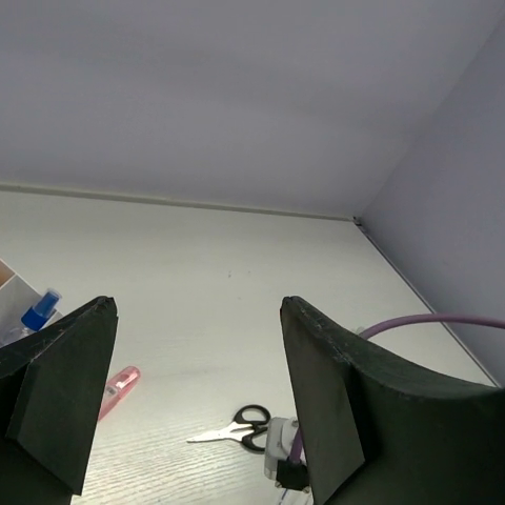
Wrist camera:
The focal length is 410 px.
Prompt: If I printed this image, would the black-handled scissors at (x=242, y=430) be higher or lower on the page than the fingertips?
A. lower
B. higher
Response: A

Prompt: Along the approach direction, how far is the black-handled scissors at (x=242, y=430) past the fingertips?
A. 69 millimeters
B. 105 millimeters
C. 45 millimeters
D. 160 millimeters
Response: A

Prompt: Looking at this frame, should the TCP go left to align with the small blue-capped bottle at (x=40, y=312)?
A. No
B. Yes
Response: B

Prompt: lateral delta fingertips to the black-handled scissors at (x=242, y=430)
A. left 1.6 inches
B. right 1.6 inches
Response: B

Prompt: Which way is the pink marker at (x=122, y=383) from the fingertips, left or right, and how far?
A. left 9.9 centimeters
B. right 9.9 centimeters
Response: A

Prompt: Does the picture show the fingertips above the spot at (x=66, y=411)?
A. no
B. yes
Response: B

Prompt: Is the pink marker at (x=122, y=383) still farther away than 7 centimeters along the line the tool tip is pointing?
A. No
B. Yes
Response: B

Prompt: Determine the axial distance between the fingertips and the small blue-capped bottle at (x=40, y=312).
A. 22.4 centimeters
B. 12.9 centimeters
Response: B

